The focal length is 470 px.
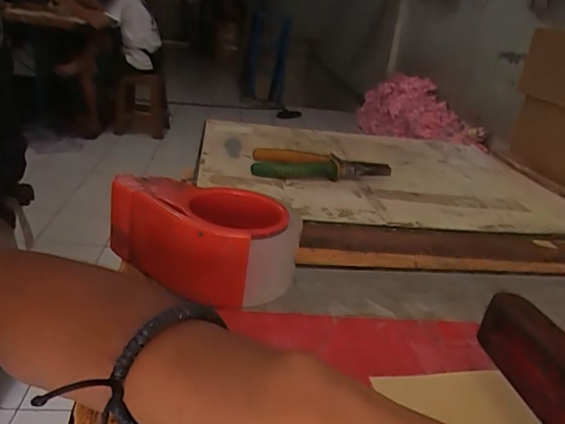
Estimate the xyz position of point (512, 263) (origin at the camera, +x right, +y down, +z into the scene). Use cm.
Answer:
(22.4, 5.0, 45.4)

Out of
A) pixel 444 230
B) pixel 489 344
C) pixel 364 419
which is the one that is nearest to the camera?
pixel 364 419

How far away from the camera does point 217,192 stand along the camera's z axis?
0.37m

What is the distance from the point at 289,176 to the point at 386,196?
0.12 meters

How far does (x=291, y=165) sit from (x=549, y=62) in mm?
706

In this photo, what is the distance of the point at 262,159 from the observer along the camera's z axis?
60.7 centimetres

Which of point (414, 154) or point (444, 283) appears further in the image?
point (414, 154)

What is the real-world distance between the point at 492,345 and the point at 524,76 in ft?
3.03

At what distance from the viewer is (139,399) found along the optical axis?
17.9cm

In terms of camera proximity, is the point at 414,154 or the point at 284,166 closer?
the point at 284,166

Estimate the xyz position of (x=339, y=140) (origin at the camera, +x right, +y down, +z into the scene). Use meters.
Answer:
(0.097, -0.123, 0.798)

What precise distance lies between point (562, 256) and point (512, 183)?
9.31 inches

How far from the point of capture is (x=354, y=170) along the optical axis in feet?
1.96

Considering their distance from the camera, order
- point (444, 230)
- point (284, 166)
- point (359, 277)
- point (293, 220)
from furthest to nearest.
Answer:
point (284, 166) → point (444, 230) → point (359, 277) → point (293, 220)

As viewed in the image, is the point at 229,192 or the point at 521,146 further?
the point at 521,146

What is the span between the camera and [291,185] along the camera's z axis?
55.9cm

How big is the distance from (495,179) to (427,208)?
8.62 inches

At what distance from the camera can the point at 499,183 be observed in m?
0.68

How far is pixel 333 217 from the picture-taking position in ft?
1.61

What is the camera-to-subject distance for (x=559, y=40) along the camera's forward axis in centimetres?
91.3

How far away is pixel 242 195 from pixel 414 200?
281 mm

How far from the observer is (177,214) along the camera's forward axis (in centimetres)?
31.6

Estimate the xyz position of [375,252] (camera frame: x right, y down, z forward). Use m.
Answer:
(0.087, 0.038, 0.433)
